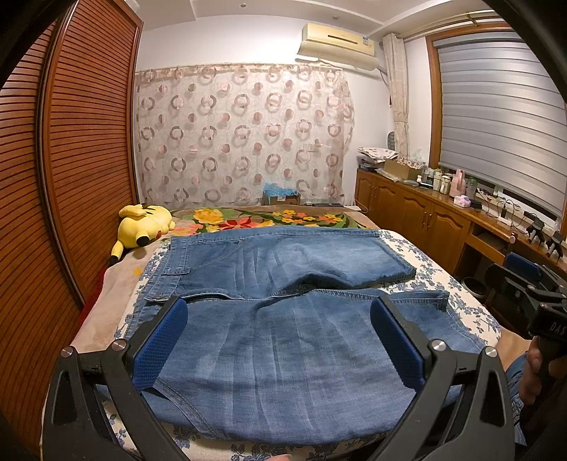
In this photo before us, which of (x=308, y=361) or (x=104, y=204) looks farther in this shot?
(x=104, y=204)

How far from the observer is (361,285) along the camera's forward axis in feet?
1.12

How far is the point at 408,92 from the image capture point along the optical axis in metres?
1.57

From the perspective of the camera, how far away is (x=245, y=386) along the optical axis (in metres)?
0.18

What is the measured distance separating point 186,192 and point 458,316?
2179 mm

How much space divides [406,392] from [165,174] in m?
2.24

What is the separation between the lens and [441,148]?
1444 mm

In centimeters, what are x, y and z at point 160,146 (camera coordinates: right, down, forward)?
(-111.9, -85.6, 173.7)

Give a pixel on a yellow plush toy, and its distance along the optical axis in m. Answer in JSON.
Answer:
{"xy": [145, 227], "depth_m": 0.867}

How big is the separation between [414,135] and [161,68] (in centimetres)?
254.3

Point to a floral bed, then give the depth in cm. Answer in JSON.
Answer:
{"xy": [442, 279], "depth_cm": 37.4}

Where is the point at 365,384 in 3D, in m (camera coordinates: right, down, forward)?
(0.094, 0.159, 0.182)

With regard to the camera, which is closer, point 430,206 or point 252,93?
point 430,206

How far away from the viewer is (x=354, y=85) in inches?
70.51

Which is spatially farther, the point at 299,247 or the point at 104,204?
the point at 104,204

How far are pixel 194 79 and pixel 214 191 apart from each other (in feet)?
3.76

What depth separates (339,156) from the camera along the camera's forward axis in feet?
6.79

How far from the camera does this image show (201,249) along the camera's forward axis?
0.45 m

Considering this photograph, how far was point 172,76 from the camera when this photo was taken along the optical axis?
57.52 inches
